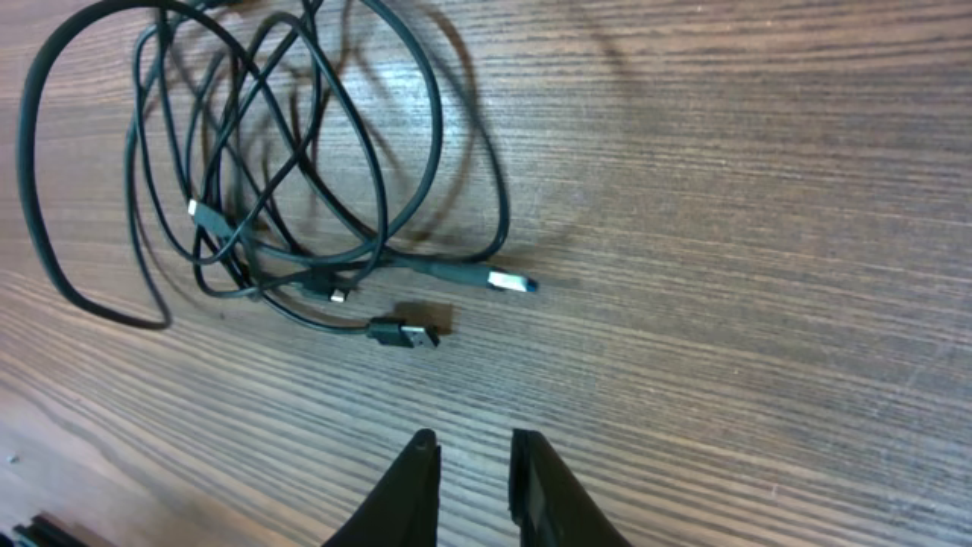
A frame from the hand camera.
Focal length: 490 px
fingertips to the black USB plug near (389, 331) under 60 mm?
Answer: nope
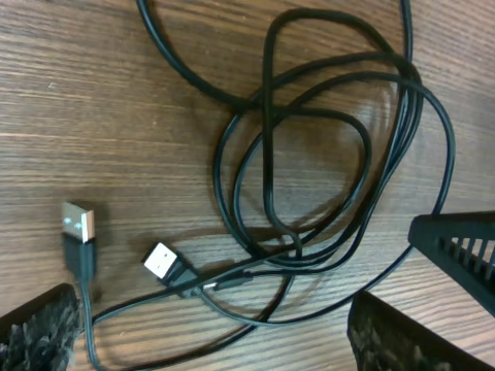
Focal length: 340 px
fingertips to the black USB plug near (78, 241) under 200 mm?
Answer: yep
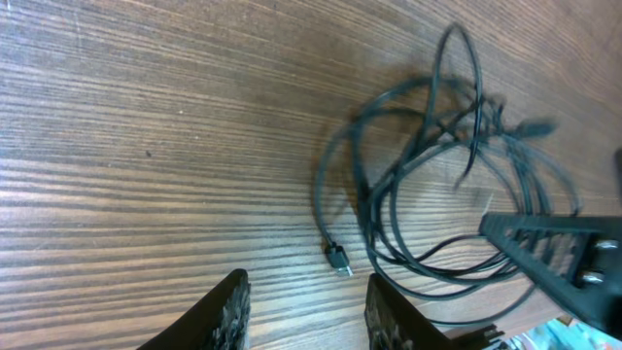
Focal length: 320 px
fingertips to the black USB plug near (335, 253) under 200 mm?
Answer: yep
